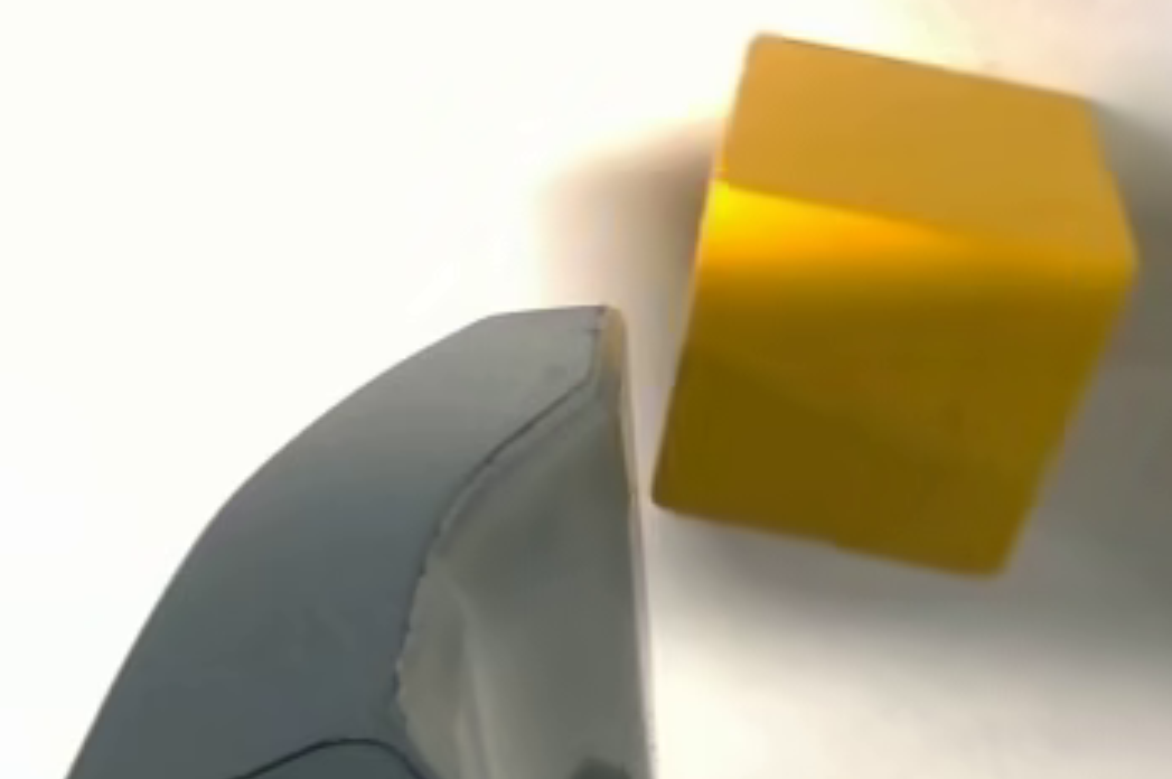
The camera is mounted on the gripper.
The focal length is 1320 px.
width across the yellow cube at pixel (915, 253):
39 millimeters
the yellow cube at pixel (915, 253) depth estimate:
122 millimeters
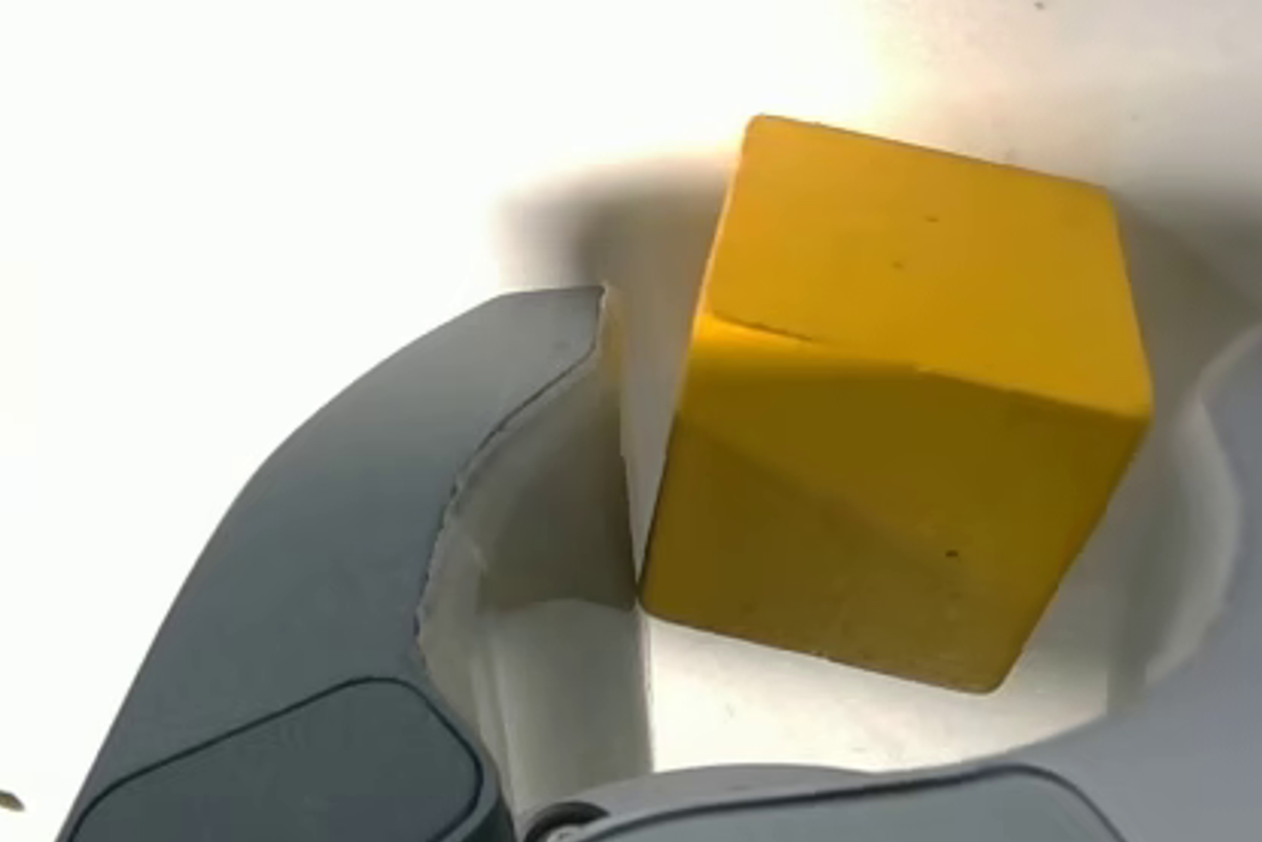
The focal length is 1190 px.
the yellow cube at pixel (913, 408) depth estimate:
104 millimeters
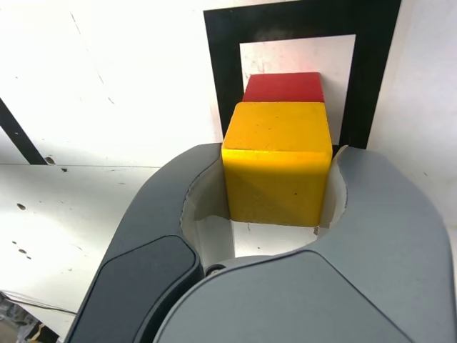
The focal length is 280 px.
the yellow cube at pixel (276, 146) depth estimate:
102 millimeters
